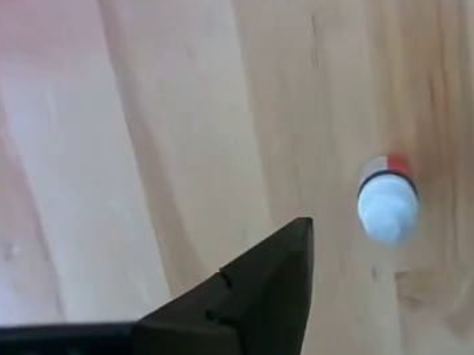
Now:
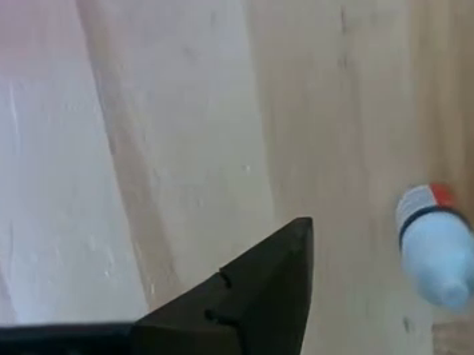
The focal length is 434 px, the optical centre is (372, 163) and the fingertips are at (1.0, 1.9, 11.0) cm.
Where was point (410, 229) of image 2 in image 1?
[364, 189]
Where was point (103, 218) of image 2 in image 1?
[124, 187]
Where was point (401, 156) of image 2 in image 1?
[363, 133]
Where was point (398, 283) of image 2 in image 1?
[364, 237]
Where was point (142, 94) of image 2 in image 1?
[152, 88]
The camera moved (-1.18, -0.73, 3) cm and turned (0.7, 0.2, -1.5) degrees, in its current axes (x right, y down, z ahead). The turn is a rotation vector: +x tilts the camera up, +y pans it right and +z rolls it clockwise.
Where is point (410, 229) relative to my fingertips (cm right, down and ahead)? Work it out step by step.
Match in image 1: (364, 189)
Lens distortion: small
Without the rotation = (364, 189) rotated by (-0.7, -0.2, 1.5) degrees = (362, 194)
Disparity in x = 362 - 410 = -48 px
Pixels from centre = 362 - 372 = -10 px
Depth = (focal length * move right - pixels from centre * move ahead) / disparity = (434 * (-1.18) - (-10) * 3) / (-48) = (-512.12 - (-30)) / (-48) = -482.12 / (-48) = 10.0 cm
Right of the camera = (x - centre x) * depth / focal length = (410 - 372) * 10.0 / 434 = 0.9 cm
Down from the camera = (y - centre y) * depth / focal length = (229 - 163) * 10.0 / 434 = 1.5 cm
Offset = (right, down, depth) - fingertips = (0.9, 1.5, 10.0) - (1.0, 1.9, 11.0) = (-0.1, -0.4, -1.0) cm
Would the fingertips close on that exact spot? yes
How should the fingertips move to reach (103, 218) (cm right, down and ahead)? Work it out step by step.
Match in image 1: (124, 187)
Lens distortion: small
Without the rotation = (124, 187) rotated by (-0.7, -0.2, 1.5) degrees = (121, 186)
Disparity in y = 186 - 218 = -32 px
Pixels from centre = 186 - 163 = 23 px
Depth = (focal length * move down - pixels from centre * move ahead) / disparity = (434 * (-0.73) - 23 * 3) / (-32) = (-316.82 - 69) / (-32) = -385.82 / (-32) = 12.1 cm
Right of the camera = (x - centre x) * depth / focal length = (103 - 372) * 12.1 / 434 = -7.5 cm
Down from the camera = (y - centre y) * depth / focal length = (218 - 163) * 12.1 / 434 = 1.5 cm
Offset = (right, down, depth) - fingertips = (-7.5, 1.5, 12.1) - (1.0, 1.9, 11.0) = (-8.5, -0.4, 1.1) cm
Would the fingertips close on that exact spot? no
